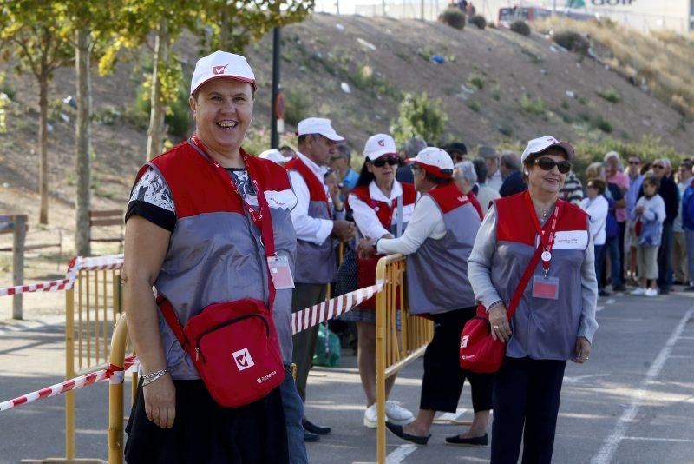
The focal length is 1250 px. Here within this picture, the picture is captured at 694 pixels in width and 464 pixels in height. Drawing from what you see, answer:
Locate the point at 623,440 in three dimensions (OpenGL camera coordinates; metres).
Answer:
(1.88, -1.42, -8.49)

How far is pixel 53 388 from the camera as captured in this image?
5.48 m

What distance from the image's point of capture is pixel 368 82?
57781 mm

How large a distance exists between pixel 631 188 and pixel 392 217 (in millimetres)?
11363

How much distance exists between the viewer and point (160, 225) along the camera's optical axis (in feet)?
13.8

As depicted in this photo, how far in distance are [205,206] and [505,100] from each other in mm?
60729

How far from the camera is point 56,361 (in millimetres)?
11664

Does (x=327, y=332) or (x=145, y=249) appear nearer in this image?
(x=145, y=249)

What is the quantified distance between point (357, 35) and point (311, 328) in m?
60.0

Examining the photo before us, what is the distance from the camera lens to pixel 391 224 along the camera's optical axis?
9.09 m

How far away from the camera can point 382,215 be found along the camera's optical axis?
29.6ft

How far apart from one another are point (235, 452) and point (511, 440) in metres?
2.29

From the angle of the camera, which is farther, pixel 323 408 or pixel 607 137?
pixel 607 137

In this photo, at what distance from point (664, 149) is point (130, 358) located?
39099 mm

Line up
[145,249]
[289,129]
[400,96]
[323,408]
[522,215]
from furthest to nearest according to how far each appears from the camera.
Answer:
[400,96] > [289,129] > [323,408] > [522,215] > [145,249]

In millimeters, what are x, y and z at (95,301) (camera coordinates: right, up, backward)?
(-1718, -478, -8547)

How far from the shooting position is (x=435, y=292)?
817 cm

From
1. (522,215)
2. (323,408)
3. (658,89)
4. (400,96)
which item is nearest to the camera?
(522,215)

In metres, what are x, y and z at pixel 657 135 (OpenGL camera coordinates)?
(16.66, 5.14, -66.94)

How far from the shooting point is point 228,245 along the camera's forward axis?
422cm

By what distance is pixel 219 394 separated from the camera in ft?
13.6

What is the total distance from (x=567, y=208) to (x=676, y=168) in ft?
99.8

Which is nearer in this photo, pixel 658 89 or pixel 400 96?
pixel 400 96
